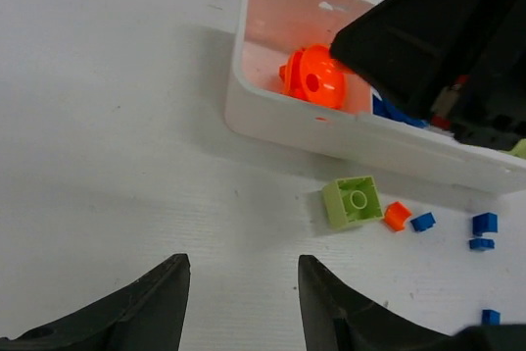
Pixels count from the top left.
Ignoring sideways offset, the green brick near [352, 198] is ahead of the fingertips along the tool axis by 99 millimeters.
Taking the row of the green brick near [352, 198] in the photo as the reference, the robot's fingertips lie below it.
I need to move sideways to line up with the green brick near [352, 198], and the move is 68 millimeters right.
